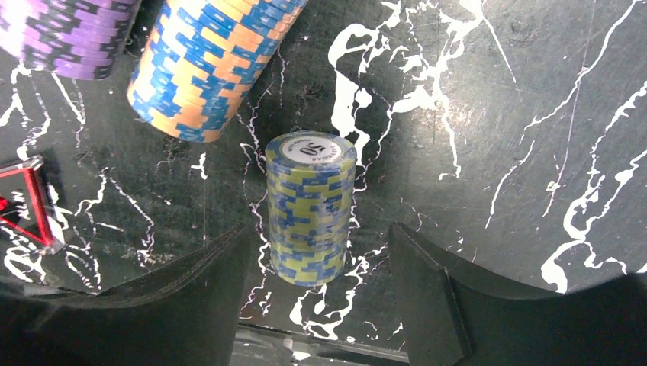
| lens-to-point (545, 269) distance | 198mm |
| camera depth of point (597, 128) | 150mm |
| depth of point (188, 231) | 204mm |
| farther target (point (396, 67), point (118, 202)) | point (118, 202) |
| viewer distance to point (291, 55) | 144mm |
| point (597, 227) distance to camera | 180mm |
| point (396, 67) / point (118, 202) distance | 174mm |
